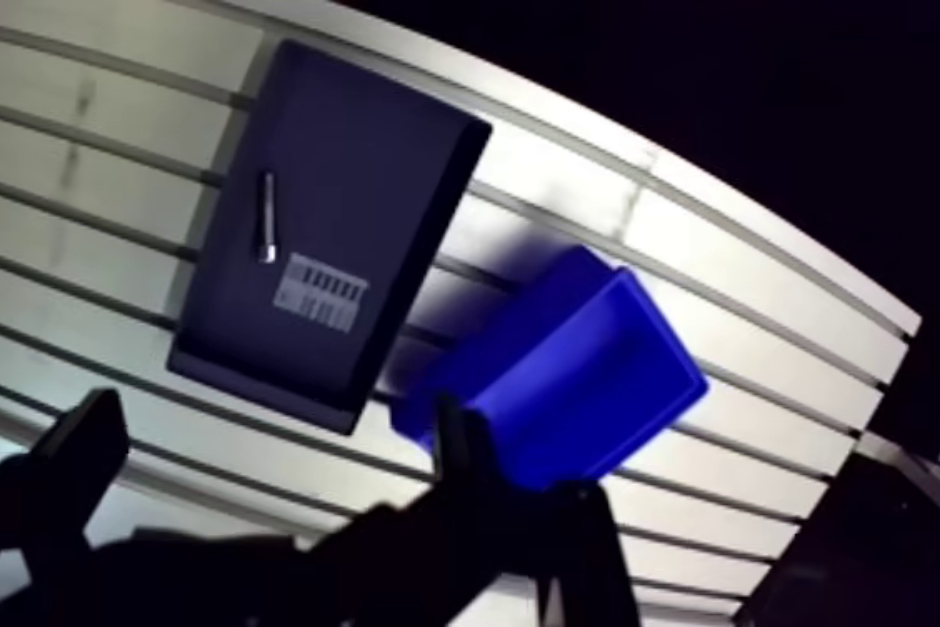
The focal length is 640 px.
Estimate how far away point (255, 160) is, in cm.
35.7
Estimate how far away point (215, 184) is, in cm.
37.4
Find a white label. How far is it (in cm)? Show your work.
Location: (319, 294)
Opposite edges: (283, 278), (357, 307)
Size in the image = √((357 - 283)² + (307 - 278)²) = 79 px
Physical size ≈ 4.9 cm
Depth = focal length · physical size / size in the image = 640 · 4.9 / 79 = 39.7 cm
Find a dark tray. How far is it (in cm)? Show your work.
Location: (365, 149)
Opposite edges: (253, 400), (388, 81)
Size in the image = √((388 - 253)² + (400 - 81)²) = 346 px
Physical size ≈ 20.8 cm
Depth = focal length · physical size / size in the image = 640 · 20.8 / 346 = 38.5 cm
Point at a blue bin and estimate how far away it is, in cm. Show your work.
Location: (575, 372)
Opposite edges: (490, 322), (612, 468)
Size in the image = √((612 - 490)² + (468 - 322)²) = 190 px
Physical size ≈ 11.8 cm
Depth = focal length · physical size / size in the image = 640 · 11.8 / 190 = 39.7 cm
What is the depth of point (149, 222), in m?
0.375
